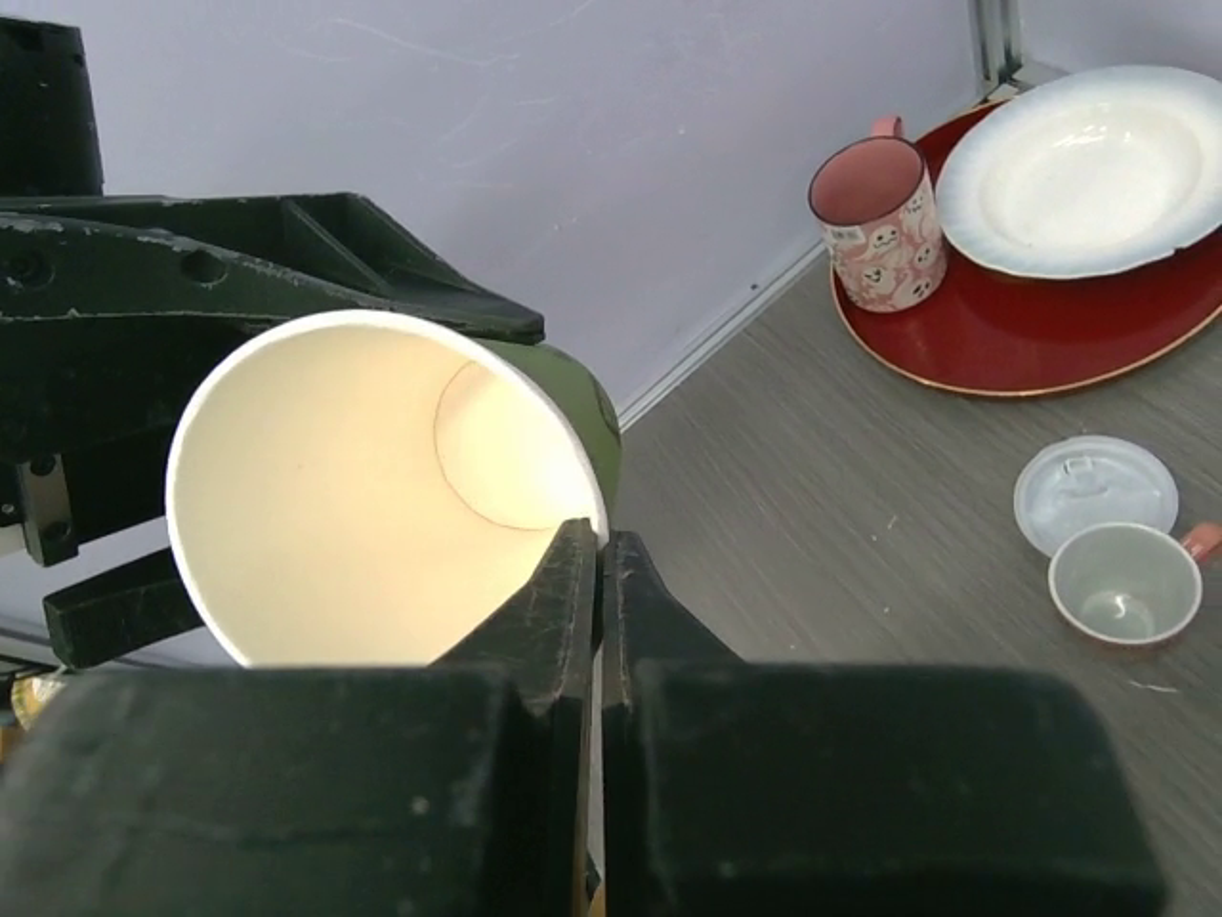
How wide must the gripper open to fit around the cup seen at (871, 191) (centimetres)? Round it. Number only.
8
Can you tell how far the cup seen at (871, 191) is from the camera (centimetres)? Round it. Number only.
55
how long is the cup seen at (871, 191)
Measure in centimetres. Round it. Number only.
14
